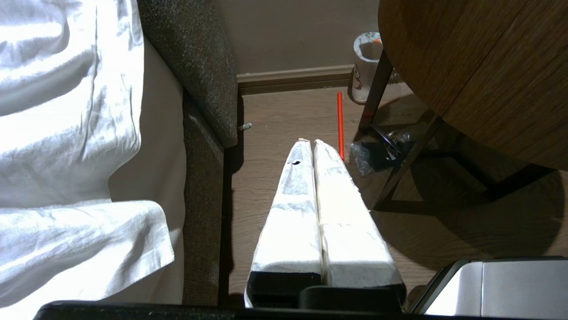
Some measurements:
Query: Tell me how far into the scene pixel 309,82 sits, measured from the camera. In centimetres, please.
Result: 96.6 centimetres
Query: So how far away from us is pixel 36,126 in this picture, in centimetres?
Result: 19.8 centimetres
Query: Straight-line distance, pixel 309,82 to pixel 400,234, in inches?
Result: 21.6 inches
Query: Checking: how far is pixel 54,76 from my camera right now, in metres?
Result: 0.222 metres
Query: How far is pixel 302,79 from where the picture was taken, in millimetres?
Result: 949 millimetres
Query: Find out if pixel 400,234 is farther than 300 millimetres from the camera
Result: Yes
